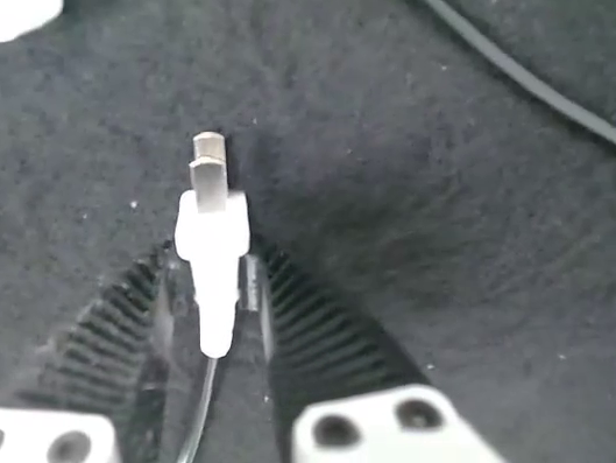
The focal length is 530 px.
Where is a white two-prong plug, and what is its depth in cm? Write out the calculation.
Location: (212, 219)
Opposite edges: (175, 245), (248, 245)
Apparent span = 248 − 175 = 73 px
Physical span ≈ 1.6 cm
Distance = focal length × physical span ÷ apparent span = 530 × 1.6 ÷ 73 = 11.6 cm
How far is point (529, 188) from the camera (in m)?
0.11
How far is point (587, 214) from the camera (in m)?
0.12
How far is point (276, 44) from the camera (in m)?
0.10
